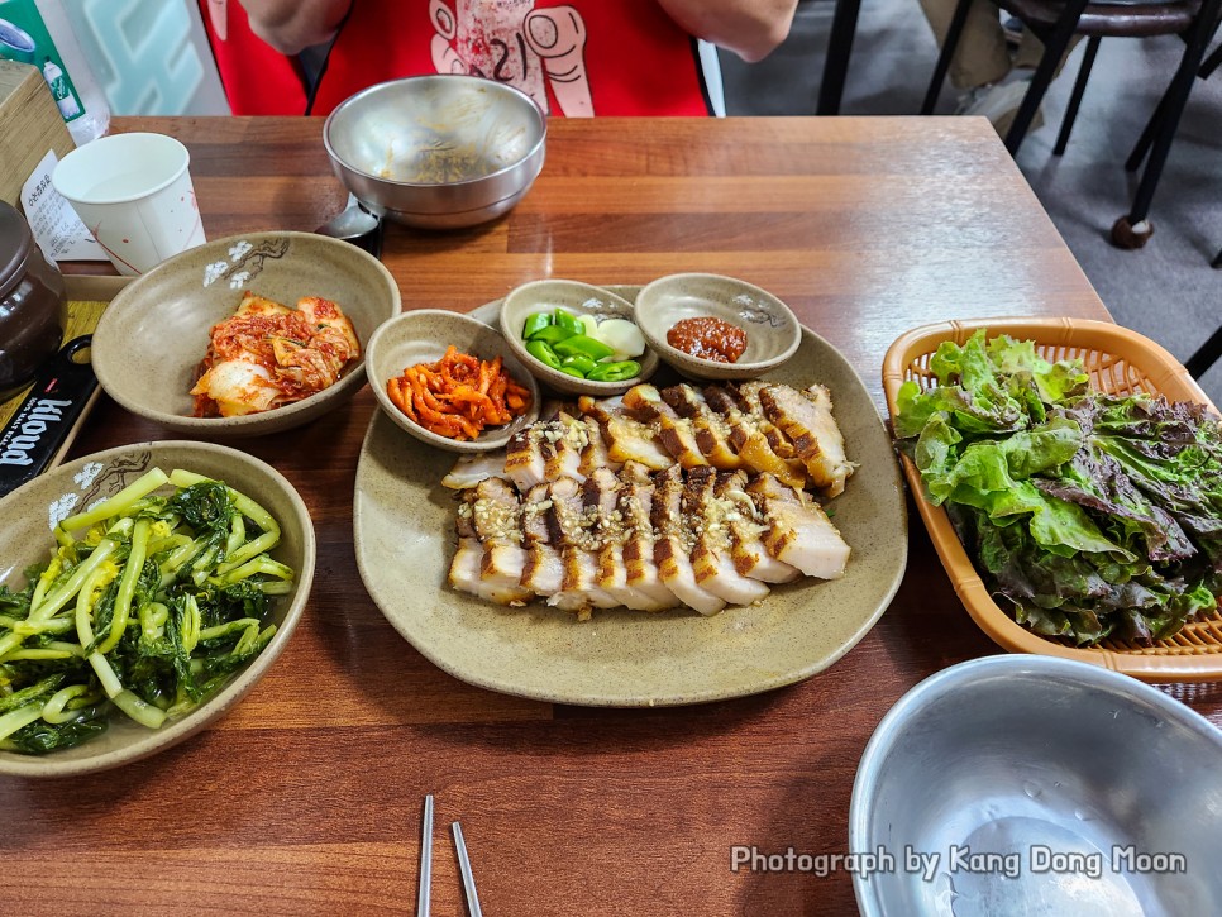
Estimate depth: the stainless steel bowl at [437, 148]. Answer in cm.
=> 70.6
Which of the two, the green vegetable side dish at [585, 345] or the grilled pork slice at [677, 544], is further from the camera?
=> green vegetable side dish
Estimate the camera's range to pixel [754, 330]. Answer in cm.
=> 57.3
More than 130 centimeters between the camera and the white paper cup at [133, 197]? True or false?
=> False
How much farther away does the small ceramic bowl at [213, 294] sit than the ceramic plate at [619, 633] (cm)?
=> 11.1
How far away does pixel [798, 609] sit from the point where this was shot (cm)?
=> 46.8
